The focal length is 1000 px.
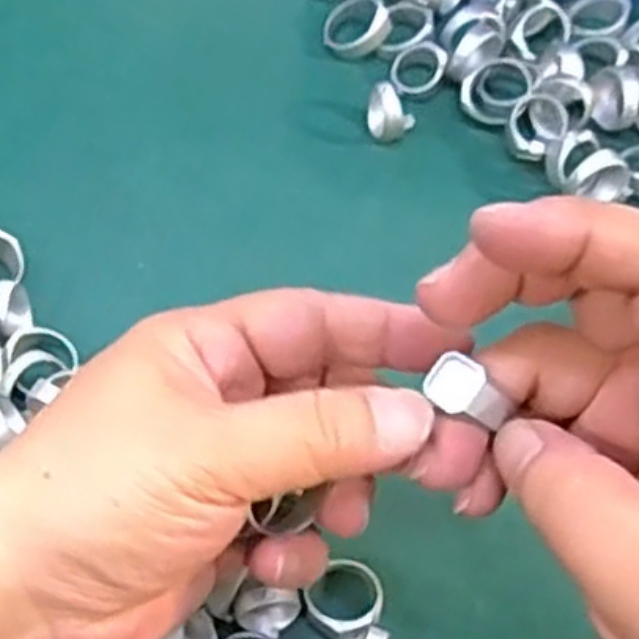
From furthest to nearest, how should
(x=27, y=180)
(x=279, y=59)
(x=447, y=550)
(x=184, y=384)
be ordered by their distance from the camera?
(x=279, y=59), (x=27, y=180), (x=447, y=550), (x=184, y=384)

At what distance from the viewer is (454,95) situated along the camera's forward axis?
425 mm

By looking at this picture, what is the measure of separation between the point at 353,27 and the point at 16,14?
148mm

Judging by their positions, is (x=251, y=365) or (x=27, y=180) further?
(x=27, y=180)

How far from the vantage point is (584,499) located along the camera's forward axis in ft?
0.698

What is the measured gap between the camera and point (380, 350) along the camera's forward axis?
25.3cm

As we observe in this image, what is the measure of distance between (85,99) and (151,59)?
1.45 inches

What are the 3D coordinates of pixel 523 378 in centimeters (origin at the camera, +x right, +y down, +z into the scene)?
(4.7, 1.4, 23.9)

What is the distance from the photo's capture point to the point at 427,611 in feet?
1.037

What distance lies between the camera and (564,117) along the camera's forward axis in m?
0.411

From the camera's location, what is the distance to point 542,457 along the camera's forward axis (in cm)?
22.5

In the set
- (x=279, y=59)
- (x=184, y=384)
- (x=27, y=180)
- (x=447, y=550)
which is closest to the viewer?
(x=184, y=384)

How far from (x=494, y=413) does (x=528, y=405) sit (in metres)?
0.012

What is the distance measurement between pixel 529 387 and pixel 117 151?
0.233 m

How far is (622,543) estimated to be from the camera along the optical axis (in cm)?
20.4

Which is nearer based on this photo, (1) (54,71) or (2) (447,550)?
(2) (447,550)

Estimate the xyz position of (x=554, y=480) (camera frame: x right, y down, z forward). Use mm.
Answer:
(50, 35, 219)

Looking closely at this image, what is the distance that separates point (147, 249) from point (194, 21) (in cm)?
12.8

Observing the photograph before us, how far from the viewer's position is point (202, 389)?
0.758ft

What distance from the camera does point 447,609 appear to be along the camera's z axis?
0.317 meters

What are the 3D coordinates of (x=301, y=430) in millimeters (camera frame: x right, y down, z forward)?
(-4, 24, 217)

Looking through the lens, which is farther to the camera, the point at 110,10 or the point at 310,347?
the point at 110,10

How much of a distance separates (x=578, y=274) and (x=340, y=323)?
0.061m
